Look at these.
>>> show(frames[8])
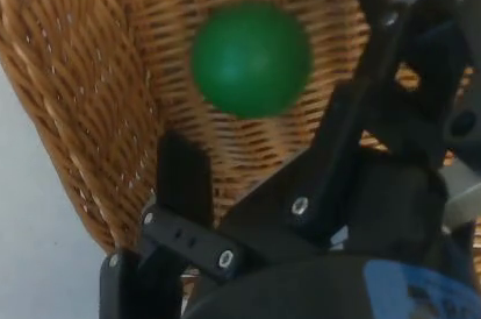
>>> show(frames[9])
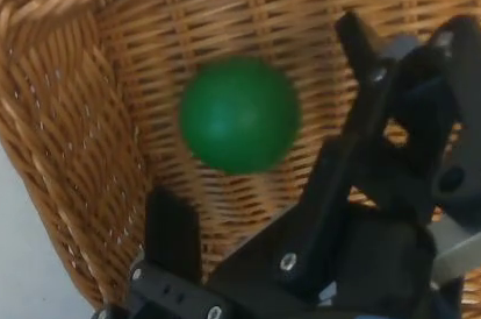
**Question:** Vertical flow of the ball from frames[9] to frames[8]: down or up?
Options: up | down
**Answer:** up

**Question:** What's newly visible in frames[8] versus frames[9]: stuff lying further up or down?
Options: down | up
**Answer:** down

